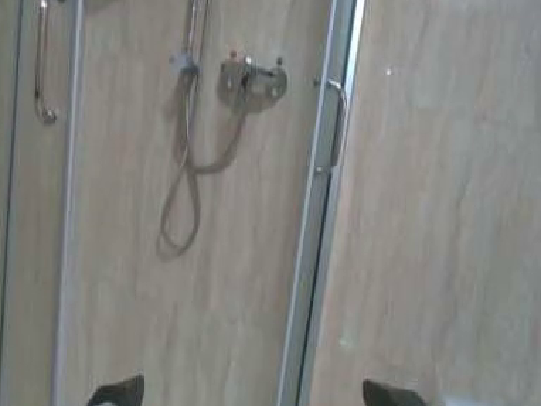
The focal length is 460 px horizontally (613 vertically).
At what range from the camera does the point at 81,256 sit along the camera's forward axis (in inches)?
59.47

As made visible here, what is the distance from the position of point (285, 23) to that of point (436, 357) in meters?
0.882

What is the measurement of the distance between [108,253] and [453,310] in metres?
1.094

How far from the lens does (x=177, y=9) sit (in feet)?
4.767

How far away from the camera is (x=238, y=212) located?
4.781 ft

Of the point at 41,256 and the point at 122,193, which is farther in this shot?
the point at 122,193

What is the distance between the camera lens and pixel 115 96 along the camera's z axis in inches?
58.29

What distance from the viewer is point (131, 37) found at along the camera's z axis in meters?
1.470

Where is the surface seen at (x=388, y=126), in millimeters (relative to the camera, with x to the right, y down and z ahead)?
(344, -168, 1406)

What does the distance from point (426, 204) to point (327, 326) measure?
1.315 ft

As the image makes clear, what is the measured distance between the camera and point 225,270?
1467 millimetres

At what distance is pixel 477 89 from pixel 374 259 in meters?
0.458

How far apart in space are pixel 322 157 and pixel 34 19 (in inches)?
23.73

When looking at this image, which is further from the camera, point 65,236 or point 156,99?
point 156,99

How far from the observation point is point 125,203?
149.1 centimetres

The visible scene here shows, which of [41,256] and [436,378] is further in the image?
[436,378]

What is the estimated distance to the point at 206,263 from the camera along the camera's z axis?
147.3 cm

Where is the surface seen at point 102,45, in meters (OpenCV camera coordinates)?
(-0.545, -0.383, 1.479)

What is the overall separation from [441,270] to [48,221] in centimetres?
110.4

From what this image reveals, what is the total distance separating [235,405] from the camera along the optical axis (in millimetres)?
1474

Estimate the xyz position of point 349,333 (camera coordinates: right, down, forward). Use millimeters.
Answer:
(241, 302, 1441)
